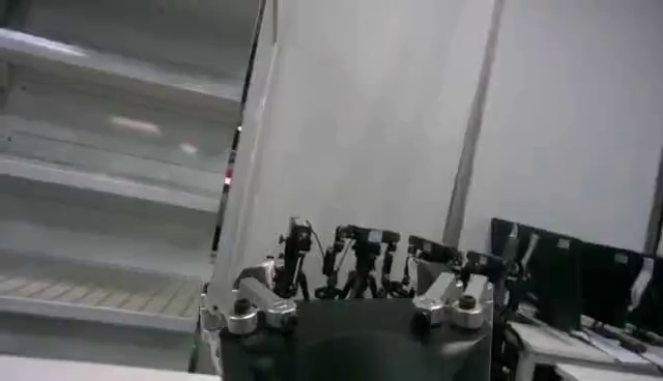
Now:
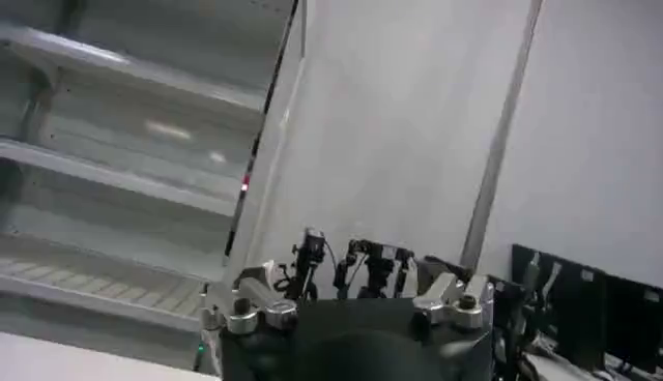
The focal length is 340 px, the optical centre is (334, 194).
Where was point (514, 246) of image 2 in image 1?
[493, 220]
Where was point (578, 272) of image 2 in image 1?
[555, 242]
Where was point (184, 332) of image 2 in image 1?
[177, 333]
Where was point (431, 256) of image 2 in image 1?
[414, 236]
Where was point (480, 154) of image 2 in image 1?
[456, 133]
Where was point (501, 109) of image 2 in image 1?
[475, 86]
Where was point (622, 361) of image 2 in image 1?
[595, 320]
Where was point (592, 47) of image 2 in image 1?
[557, 21]
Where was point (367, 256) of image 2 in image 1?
[354, 241]
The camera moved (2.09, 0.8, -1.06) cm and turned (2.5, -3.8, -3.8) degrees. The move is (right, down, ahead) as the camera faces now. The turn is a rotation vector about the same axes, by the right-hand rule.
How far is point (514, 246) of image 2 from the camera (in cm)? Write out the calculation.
In image 1: (493, 220)
Lens distortion: small
Without the rotation = (493, 220) rotated by (-2.5, 3.8, 3.8) degrees = (520, 248)
Shift in x = 520 - 514 = 6 px, too small to triangulate
Depth by eye ≈ 178.1 cm
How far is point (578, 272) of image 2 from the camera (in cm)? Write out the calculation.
In image 1: (555, 242)
Lens distortion: small
Without the rotation = (555, 242) rotated by (-2.5, 3.8, 3.8) degrees = (586, 276)
Shift in x = 586 - 578 = 8 px, too small to triangulate
Depth by eye ≈ 139.1 cm
